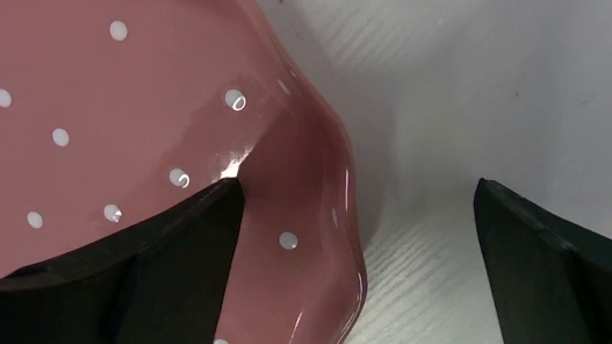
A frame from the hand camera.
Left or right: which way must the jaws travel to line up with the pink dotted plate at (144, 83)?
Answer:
For the pink dotted plate at (144, 83), it's left.
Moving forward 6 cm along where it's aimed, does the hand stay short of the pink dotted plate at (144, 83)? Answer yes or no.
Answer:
no
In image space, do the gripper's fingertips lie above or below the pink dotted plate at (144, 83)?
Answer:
In the 2D image, the gripper's fingertips are below the pink dotted plate at (144, 83).
